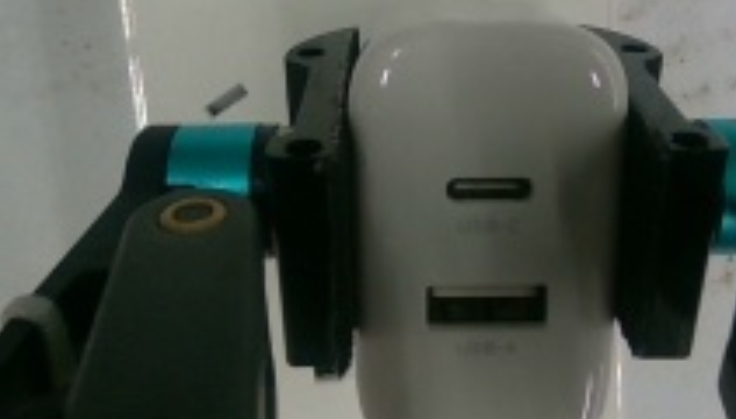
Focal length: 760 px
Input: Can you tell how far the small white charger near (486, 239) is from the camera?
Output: about 3.7 in
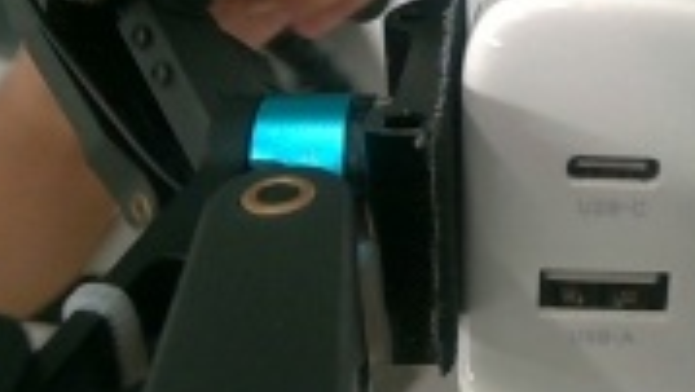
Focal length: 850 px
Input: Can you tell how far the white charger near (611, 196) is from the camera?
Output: about 3.6 in
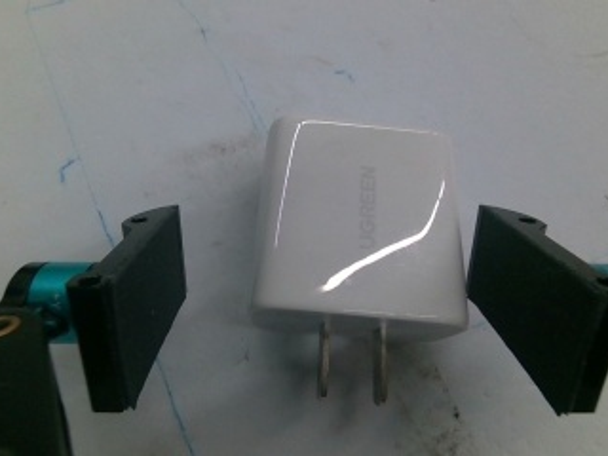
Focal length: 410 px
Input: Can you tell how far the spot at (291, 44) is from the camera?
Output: about 5.8 in
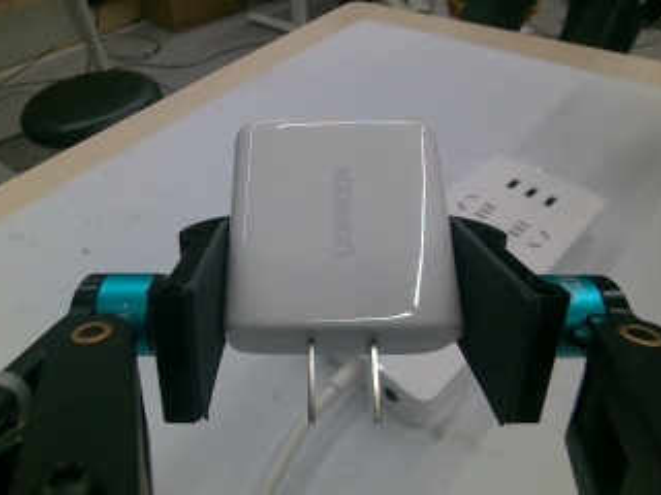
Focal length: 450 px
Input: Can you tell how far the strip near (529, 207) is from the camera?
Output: about 12.6 in
